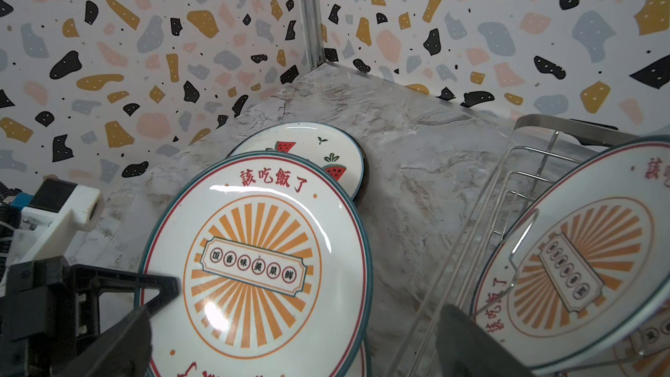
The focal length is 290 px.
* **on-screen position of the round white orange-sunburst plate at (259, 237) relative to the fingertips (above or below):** above
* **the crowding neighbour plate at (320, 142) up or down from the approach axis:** down
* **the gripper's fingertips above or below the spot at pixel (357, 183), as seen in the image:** below
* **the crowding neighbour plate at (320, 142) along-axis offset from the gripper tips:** 0.358 meters
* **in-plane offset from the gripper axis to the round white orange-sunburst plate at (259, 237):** left by 0.030 meters and down by 0.095 meters
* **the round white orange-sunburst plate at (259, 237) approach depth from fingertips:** 0.145 meters
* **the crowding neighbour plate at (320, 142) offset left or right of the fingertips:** right by 0.045 meters
